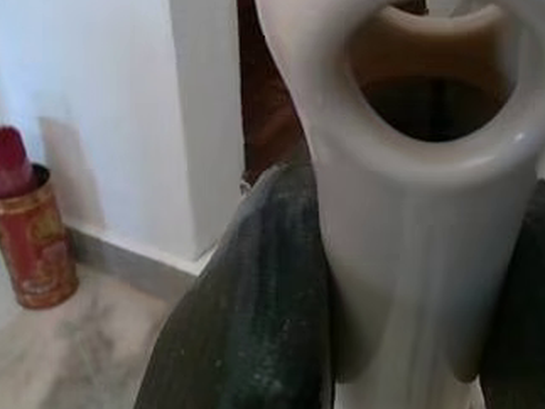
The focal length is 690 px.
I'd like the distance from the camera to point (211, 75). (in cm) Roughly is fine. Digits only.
94

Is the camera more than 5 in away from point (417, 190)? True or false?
False.

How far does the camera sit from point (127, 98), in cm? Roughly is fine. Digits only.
95

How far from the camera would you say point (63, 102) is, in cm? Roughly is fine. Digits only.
103

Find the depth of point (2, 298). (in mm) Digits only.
1177

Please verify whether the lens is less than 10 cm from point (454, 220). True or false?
True.

